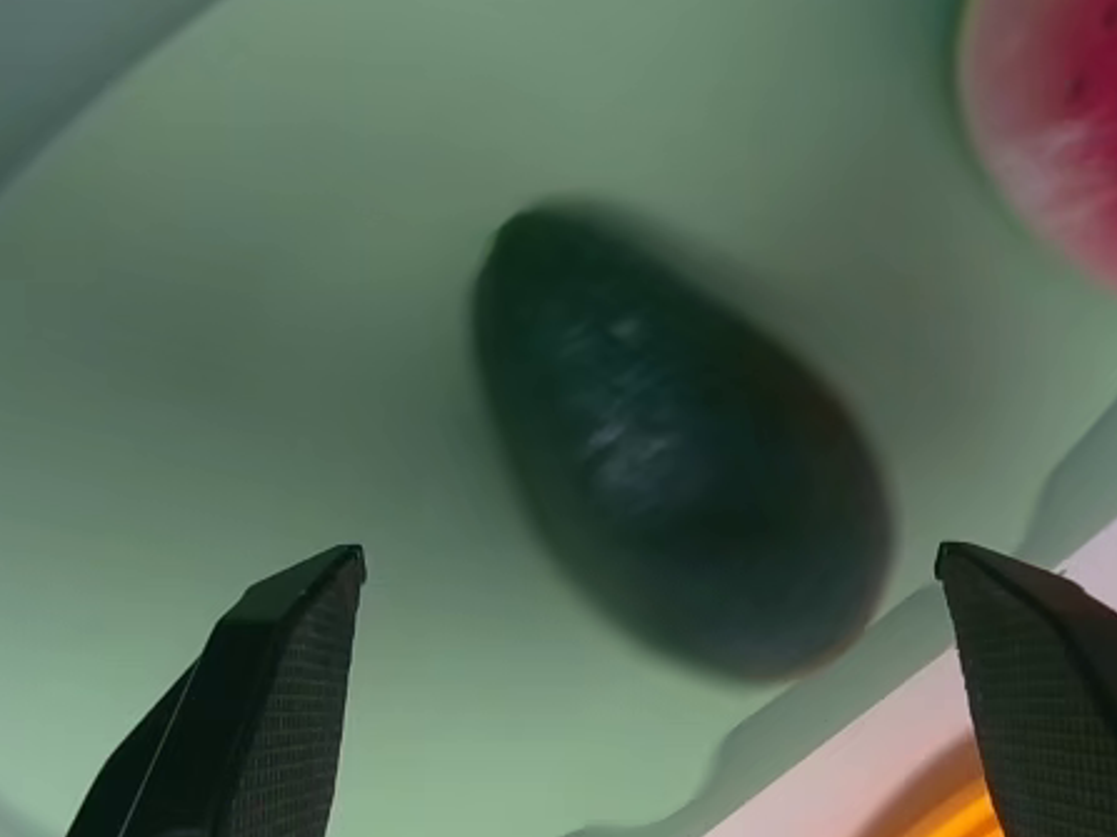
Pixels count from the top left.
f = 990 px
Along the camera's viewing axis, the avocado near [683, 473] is 17.4 centimeters out.
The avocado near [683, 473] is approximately 5.8 centimeters in width.
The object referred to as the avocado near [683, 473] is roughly 10.3 centimeters long.
